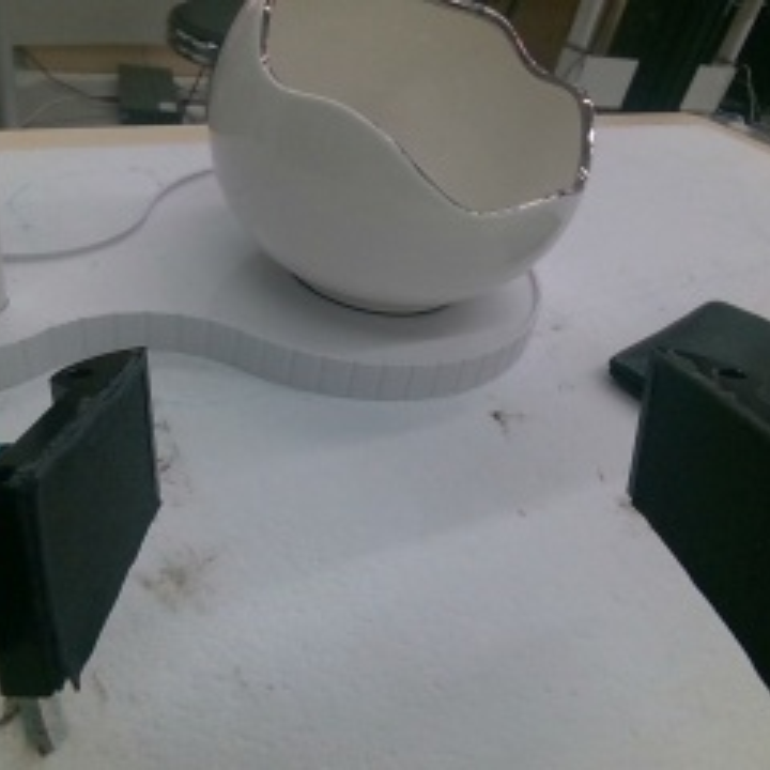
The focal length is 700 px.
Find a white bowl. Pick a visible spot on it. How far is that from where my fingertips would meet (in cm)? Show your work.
Where the fingertips would meet: at (393, 431), depth ≈ 11.4 cm
White bowl: at (425, 200), depth ≈ 20.0 cm
Ahead = object depth - fingertip depth = 20.0 - 11.4 = 8.6 cm
Right of the fingertips ≈ 1.7 cm
Down from the fingertips ≈ -6.1 cm
Distance = sqrt(ahead^2 + right^2 + down^2) = sqrt(8.6^2 + 1.7^2 + (-6.1)^2) = 10.7 cm
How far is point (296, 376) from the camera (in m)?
0.236
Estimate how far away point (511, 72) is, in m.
0.277
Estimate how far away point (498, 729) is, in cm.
15.7
